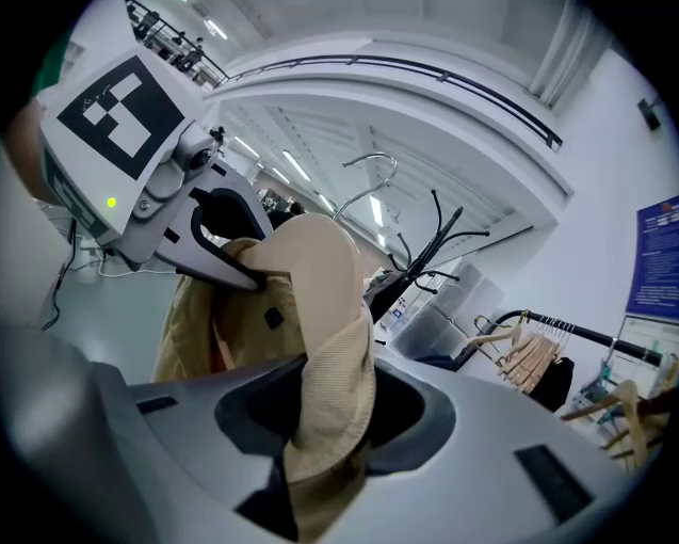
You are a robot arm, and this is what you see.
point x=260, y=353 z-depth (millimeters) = 121
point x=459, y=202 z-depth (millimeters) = 1602
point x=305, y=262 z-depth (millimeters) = 104
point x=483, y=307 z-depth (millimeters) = 721
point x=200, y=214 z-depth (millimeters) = 94
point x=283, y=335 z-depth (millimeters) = 119
